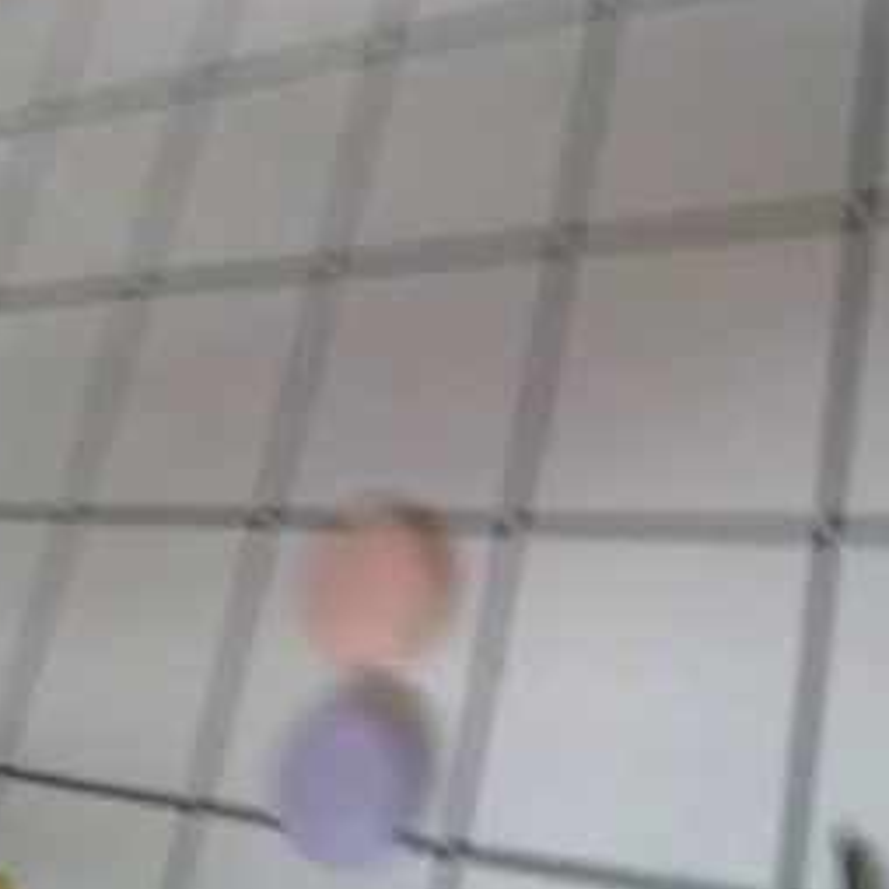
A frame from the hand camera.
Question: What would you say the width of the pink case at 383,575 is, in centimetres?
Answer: 4.8

